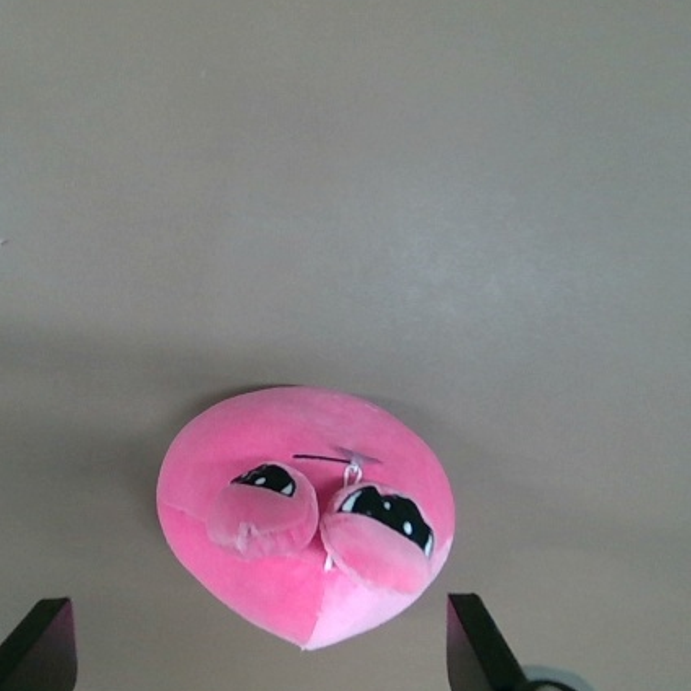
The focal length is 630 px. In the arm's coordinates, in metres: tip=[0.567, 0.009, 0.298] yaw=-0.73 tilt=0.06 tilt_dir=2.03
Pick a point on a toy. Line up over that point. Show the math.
Toy: pixel (308, 510)
Going straight down, the gripper lands at: (295, 466)
Error right in the image ≈ 0.007 m
Error up in the image ≈ -0.014 m
Image right, in the arm's axes = (cos(yaw), sin(yaw)) = (cos(-0.73), sin(-0.73)) = (0.745, -0.667)
Image up, in the arm's axes = (-sin(yaw), cos(yaw)) = (0.667, 0.745)
Move = error right · image right + error up · image up = 0.007 · (0.745, -0.667) + (-0.014) · (0.667, 0.745) = (-0.004, -0.015) m
Target = tip + move = (0.567, 0.009) + (-0.004, -0.015) = (0.563, -0.006) m
Length of the move = √((-0.004)² + (-0.015)²) = 0.016 m
Already lined up (within 0.02 m)? 0.016 < 0.02, so yes
